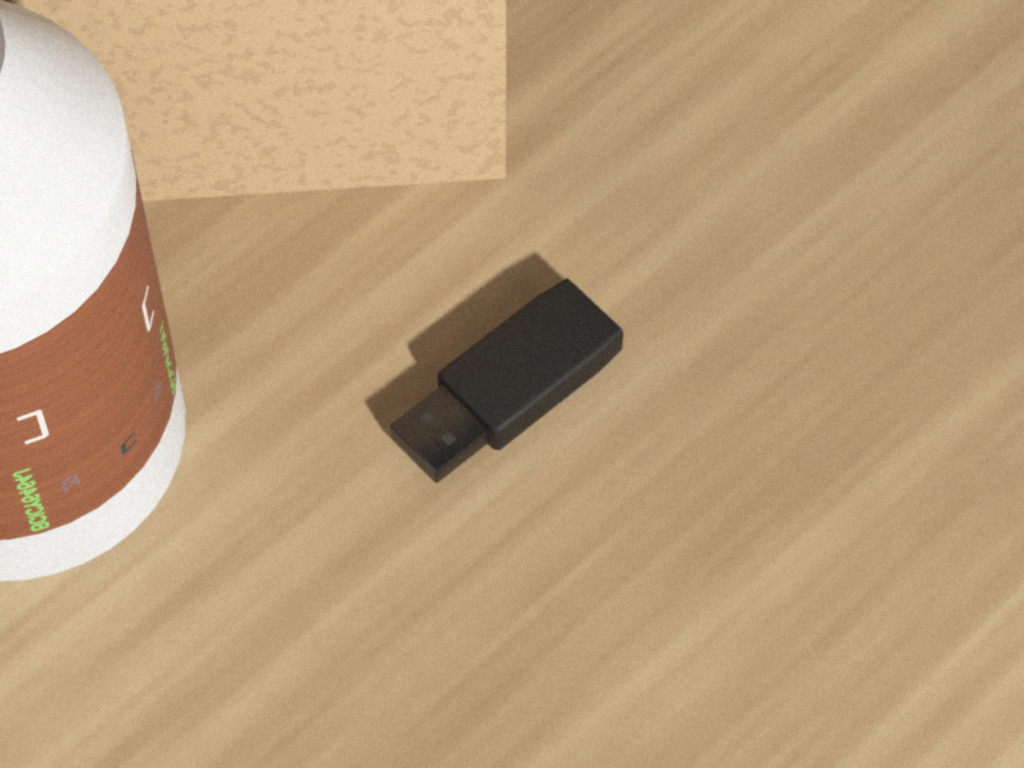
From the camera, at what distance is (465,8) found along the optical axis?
428mm

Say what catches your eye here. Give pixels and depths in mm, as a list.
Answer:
- USB stick (509,379): 442 mm

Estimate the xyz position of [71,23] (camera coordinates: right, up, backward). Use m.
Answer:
(-0.071, 0.058, -0.424)

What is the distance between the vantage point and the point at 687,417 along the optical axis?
1.470 feet

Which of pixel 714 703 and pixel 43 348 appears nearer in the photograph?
pixel 43 348

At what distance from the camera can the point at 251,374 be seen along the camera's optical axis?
0.45m

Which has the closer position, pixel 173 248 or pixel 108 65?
pixel 108 65

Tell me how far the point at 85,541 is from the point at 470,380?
6.9cm

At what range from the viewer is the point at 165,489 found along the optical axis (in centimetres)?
44.0

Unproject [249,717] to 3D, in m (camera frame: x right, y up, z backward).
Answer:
(-0.042, -0.053, -0.421)

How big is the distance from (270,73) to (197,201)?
0.04 meters

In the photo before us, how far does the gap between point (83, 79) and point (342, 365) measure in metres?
0.09

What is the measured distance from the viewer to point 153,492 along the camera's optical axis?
43.5 cm

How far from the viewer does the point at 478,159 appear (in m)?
0.47

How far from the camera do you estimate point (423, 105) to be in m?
0.45

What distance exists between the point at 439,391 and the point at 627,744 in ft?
0.22

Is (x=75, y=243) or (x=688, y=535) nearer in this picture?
(x=75, y=243)

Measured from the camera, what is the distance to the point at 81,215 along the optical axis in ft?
1.20
